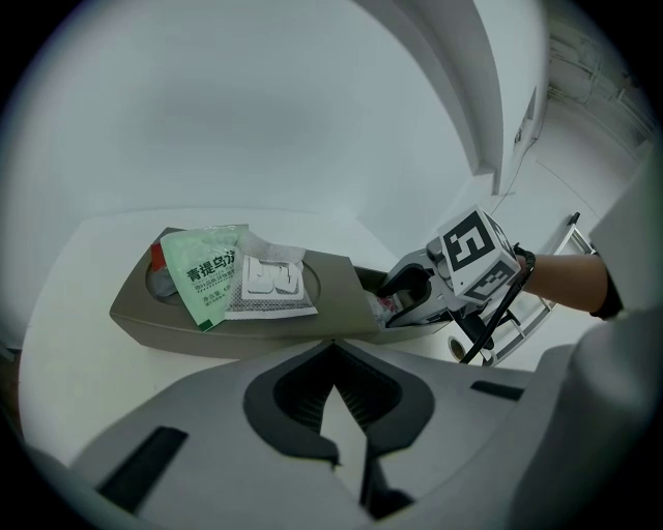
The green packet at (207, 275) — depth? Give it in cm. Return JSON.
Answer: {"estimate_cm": 11.2}
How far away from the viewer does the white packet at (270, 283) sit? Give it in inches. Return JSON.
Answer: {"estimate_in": 4.8}
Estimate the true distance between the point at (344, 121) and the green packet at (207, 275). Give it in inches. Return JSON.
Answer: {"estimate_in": 16.9}
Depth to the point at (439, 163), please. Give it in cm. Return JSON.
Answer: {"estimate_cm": 57.1}
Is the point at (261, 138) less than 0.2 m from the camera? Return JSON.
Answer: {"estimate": false}
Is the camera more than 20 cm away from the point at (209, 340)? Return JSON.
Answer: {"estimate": false}
